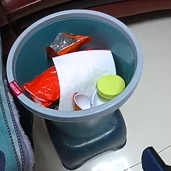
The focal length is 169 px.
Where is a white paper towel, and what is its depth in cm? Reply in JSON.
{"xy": [87, 71], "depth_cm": 32.1}
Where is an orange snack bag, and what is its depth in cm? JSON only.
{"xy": [69, 42], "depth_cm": 32.9}
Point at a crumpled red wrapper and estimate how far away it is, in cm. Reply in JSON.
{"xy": [43, 88], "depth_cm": 28.5}
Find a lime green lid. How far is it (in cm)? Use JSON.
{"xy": [110, 86], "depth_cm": 31.4}
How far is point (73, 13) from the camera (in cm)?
31.1
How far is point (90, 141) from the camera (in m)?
0.47
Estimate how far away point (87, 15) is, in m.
0.31
